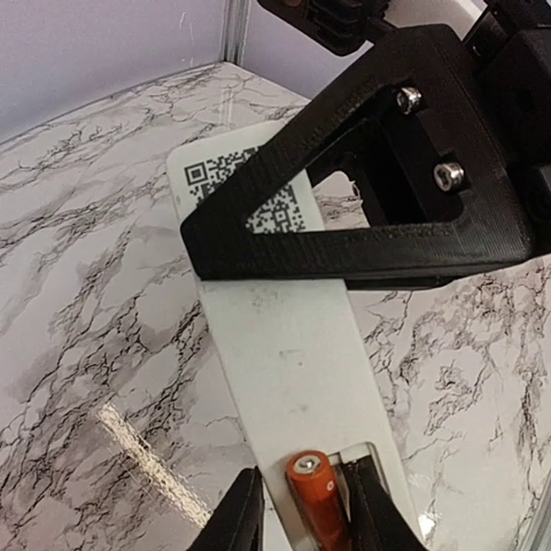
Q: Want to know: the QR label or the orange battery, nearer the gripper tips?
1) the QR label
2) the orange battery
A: 2) the orange battery
